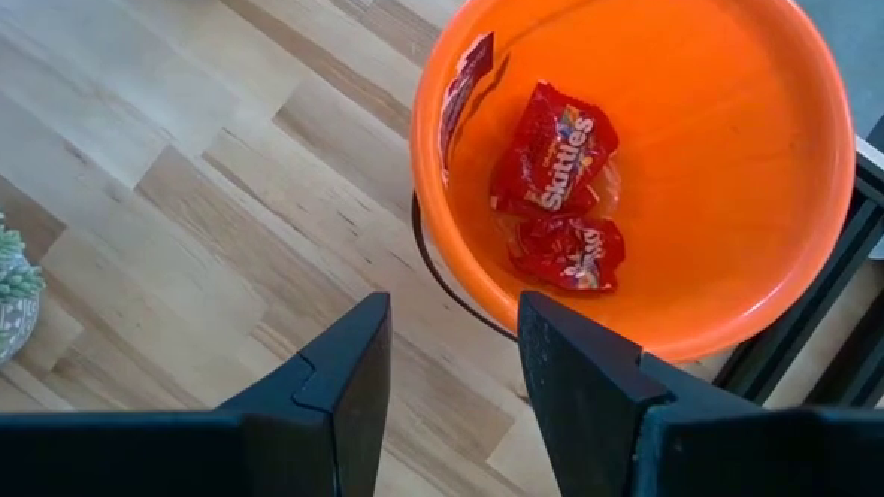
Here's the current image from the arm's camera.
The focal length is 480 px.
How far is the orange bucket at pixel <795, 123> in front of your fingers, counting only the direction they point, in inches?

4.1 in

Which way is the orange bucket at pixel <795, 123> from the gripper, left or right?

Right

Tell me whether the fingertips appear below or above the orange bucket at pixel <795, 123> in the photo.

Below

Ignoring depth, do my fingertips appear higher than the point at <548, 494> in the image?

Yes

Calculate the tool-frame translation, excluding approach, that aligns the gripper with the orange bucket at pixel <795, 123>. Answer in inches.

Right 5.7 in; up 1.1 in

